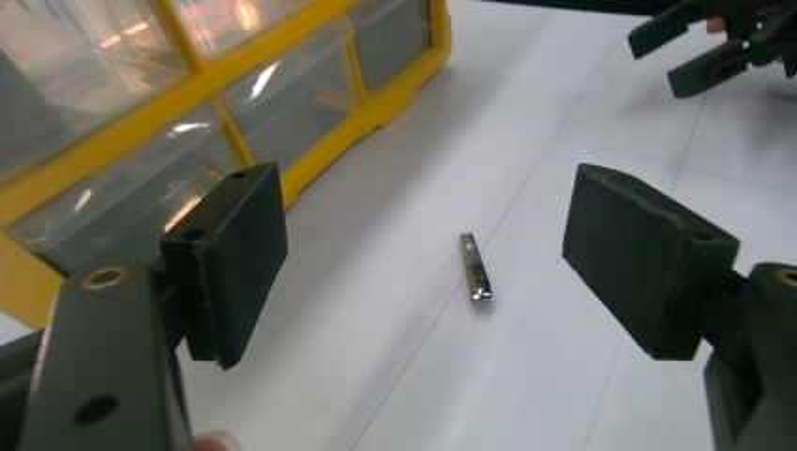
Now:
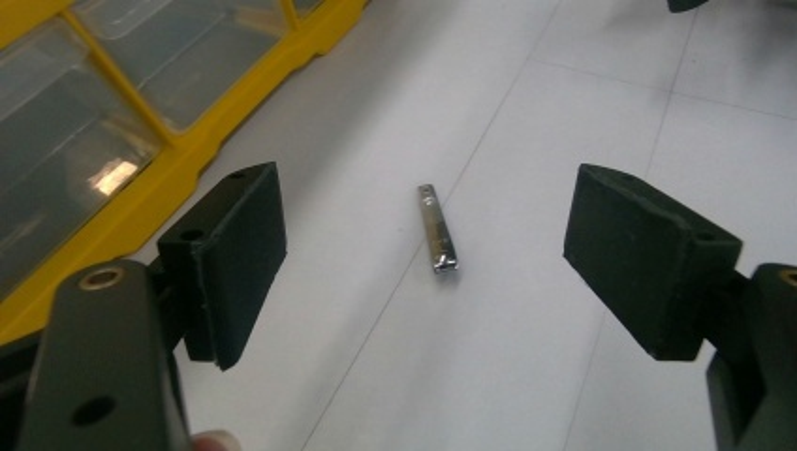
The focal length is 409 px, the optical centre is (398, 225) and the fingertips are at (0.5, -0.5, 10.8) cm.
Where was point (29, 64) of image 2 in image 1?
[182, 131]
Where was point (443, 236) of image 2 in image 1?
[480, 274]
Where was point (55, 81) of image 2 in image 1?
[196, 144]
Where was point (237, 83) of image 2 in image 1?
[315, 146]
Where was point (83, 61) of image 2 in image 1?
[220, 128]
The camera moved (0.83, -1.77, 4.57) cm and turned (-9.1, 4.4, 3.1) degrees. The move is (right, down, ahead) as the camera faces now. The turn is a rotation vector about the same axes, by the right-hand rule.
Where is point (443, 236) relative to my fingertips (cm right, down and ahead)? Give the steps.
Same point in image 1: (480, 274)
Lens distortion: small
Without the rotation = (480, 274) rotated by (9.1, -4.4, -3.1) degrees = (448, 205)
Disparity in y = 205 − 236 = -31 px
Pixels from centre = 205 − 225 = -20 px
Depth = (focal length × move down − pixels from centre × move ahead) ÷ disparity = (409 × (-1.77) − (-20) × 4.57) ÷ (-31) = (-723.93 − (-91.4)) ÷ (-31) = -632.53 ÷ (-31) = 20.4 cm
Right of the camera = (x − centre x) × depth ÷ focal length = (443 − 398) × 20.4 ÷ 409 = 2.2 cm
Down from the camera = (y − centre y) × depth ÷ focal length = (236 − 225) × 20.4 ÷ 409 = 0.5 cm
From the fingertips = (right, down, depth) − fingertips = (2.2, 0.5, 20.4) − (0.5, -0.5, 10.8) = (1.7, 1.0, 9.6) cm
If I closed now, would that point be between the fingertips? no
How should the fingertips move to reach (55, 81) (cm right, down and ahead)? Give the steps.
Same point in image 1: (196, 144)
Lens distortion: small
Without the rotation = (196, 144) rotated by (9.1, -4.4, -3.1) degrees = (139, 82)
Disparity in x = 139 − 55 = 84 px
Pixels from centre = 139 − 398 = -259 px
Depth = (focal length × move right − pixels from centre × move ahead) ÷ disparity = (409 × 0.83 − (-259) × 4.57) ÷ 84 = (339.47 − (-1183.63)) ÷ 84 = 1523.1 ÷ 84 = 18.1 cm
Right of the camera = (x − centre x) × depth ÷ focal length = (55 − 398) × 18.1 ÷ 409 = -15.2 cm
Down from the camera = (y − centre y) × depth ÷ focal length = (81 − 225) × 18.1 ÷ 409 = -6.4 cm
From the fingertips = (right, down, depth) − fingertips = (-15.2, -6.4, 18.1) − (0.5, -0.5, 10.8) = (-15.7, -5.9, 7.3) cm
If I closed now, would that point be between the fingertips? no
